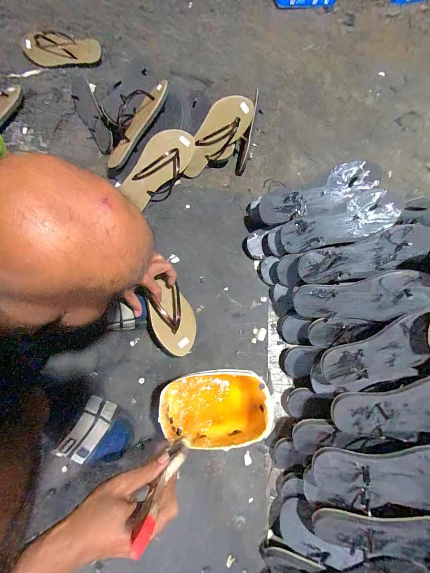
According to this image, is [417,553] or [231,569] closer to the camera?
[417,553]

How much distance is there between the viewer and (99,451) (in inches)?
19.14

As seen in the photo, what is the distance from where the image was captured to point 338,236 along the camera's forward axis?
506mm

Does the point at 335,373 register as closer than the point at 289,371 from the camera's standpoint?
Yes

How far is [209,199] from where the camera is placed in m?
0.680

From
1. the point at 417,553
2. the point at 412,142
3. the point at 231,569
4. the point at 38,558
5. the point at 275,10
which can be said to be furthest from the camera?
the point at 275,10

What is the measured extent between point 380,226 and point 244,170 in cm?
39.9

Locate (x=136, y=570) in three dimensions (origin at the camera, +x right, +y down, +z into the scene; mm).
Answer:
(-147, 528, 454)

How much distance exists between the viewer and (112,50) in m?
0.830

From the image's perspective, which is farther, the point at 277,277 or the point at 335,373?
the point at 277,277

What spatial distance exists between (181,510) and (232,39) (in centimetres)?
143.8

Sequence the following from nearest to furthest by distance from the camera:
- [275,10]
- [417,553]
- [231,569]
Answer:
[417,553] → [231,569] → [275,10]

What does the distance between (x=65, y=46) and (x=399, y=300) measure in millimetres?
1115

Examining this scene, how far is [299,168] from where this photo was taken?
0.793 metres

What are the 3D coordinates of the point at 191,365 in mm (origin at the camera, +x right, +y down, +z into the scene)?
(-53, 176, 549)

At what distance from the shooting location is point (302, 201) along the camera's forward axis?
1.772 feet

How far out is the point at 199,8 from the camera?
904 millimetres

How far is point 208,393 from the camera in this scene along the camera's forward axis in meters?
0.502

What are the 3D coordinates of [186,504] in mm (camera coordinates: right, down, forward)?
(-57, 430, 483)

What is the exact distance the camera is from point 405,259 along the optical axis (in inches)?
18.49

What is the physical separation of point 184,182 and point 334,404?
0.628 m

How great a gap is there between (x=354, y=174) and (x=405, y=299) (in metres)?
0.272

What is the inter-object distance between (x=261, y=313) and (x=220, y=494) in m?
0.370
